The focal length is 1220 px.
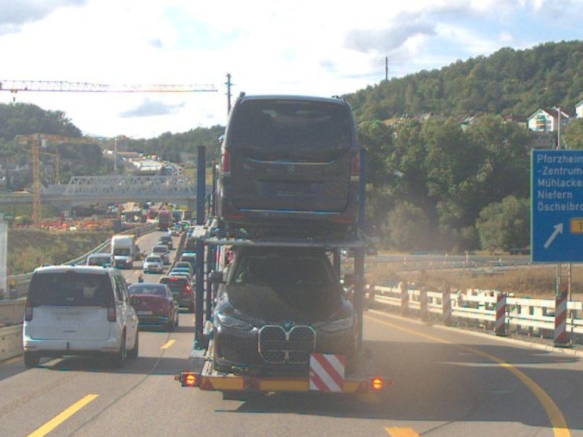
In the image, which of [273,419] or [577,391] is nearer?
[273,419]

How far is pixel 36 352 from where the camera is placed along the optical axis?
71.8 feet

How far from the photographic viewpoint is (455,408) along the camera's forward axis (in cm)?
1527

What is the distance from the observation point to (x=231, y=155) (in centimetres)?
1538

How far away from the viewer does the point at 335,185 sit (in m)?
15.4

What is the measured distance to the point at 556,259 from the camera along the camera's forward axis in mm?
33964

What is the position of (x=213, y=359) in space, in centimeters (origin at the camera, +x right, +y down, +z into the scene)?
(-104, 179, 1624)

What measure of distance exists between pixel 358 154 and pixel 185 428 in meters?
4.44

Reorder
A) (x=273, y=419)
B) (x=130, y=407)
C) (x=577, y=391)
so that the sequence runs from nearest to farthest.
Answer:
(x=273, y=419)
(x=130, y=407)
(x=577, y=391)

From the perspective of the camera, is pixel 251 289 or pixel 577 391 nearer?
pixel 251 289

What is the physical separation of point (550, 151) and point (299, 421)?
21968mm

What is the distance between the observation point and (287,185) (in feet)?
50.3

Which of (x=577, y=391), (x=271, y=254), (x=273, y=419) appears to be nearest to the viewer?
(x=273, y=419)

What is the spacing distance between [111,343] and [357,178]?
7779mm

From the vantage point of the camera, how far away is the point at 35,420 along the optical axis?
1340 centimetres

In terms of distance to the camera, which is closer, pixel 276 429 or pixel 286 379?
pixel 276 429

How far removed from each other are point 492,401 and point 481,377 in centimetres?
393

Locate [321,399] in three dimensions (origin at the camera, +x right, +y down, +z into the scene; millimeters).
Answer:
(409, 2321, 16236)

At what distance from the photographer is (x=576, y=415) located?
48.1 ft

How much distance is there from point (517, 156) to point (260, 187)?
1987 cm

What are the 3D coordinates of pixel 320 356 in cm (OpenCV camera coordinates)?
(34, 157, 1453)

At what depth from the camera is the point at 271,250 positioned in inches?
657

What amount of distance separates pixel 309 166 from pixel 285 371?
13.1 feet
